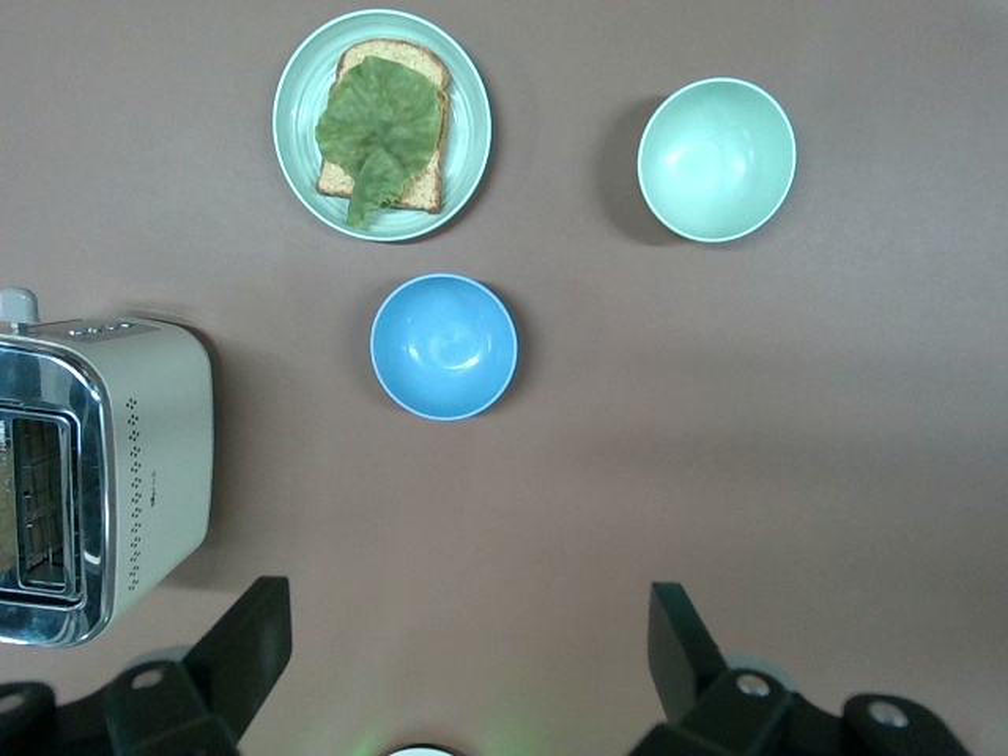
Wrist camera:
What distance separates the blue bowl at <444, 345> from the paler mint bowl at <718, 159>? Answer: about 31.0 centimeters
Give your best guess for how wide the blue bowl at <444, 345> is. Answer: about 13.7 centimeters
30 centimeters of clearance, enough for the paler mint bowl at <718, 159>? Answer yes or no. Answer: yes
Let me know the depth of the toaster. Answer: about 45.9 centimeters
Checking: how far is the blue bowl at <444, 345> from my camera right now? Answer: about 60.0 centimeters
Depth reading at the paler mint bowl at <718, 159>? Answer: about 56.1 centimeters
